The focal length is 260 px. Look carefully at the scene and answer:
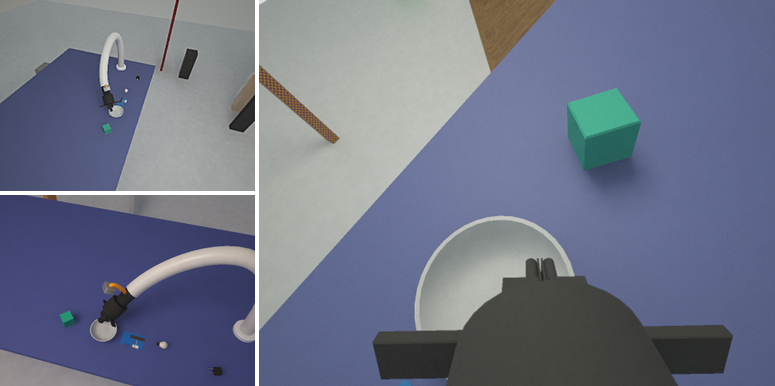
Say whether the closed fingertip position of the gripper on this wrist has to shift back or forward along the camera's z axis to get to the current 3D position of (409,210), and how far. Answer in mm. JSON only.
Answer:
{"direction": "forward", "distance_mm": 83}

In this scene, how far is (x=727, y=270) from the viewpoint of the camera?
165 millimetres

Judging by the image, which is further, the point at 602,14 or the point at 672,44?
the point at 602,14

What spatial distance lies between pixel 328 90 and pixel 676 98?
2.175 metres

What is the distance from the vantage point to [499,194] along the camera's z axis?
22.6cm

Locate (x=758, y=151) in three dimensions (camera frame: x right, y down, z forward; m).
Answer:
(0.184, -0.032, 0.202)

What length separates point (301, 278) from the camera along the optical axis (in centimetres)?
106.4

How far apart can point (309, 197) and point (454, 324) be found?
1486 millimetres

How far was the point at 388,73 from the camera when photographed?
1.749 meters

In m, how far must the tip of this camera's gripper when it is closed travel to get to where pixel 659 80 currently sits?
0.229

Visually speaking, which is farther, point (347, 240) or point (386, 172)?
point (386, 172)

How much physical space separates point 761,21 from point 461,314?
0.403 m

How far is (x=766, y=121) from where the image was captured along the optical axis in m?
0.214

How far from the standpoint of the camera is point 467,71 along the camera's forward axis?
159.4 cm

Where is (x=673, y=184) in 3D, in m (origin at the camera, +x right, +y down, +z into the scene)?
(0.119, -0.006, 0.201)

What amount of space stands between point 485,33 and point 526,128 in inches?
42.92

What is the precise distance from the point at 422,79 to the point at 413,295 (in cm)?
171.5

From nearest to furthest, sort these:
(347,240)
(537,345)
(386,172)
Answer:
1. (537,345)
2. (347,240)
3. (386,172)

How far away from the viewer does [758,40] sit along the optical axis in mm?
263

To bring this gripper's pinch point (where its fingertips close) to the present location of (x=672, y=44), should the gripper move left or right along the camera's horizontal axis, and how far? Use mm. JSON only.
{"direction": "right", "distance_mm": 154}

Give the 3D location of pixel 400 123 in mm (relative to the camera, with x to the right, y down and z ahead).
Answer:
(-640, -379, 1452)

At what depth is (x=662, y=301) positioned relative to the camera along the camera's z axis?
16.3cm

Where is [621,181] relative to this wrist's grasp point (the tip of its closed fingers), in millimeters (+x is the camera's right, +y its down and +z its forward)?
(70, -55, 59)

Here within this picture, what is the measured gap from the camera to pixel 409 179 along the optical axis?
0.254 m

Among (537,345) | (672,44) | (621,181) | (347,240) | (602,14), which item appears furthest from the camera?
(602,14)

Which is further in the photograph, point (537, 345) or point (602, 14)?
point (602, 14)

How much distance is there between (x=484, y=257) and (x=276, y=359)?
0.537ft
